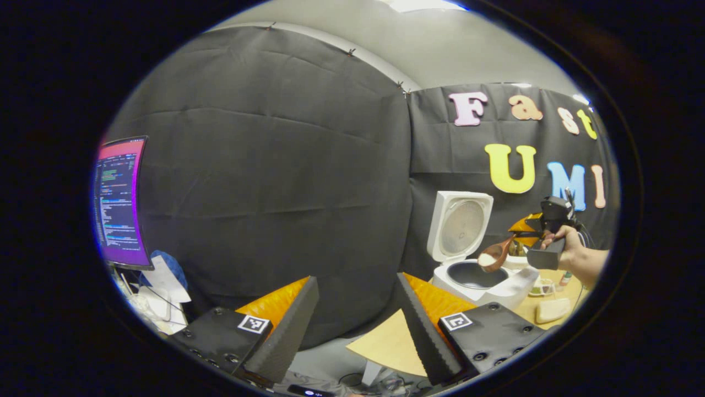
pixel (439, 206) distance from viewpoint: 477 mm.
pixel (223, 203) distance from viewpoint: 492 mm.
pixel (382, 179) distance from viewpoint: 1053 mm.
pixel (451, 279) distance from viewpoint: 404 mm.
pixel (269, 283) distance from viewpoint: 609 mm.
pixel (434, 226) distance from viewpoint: 502 mm.
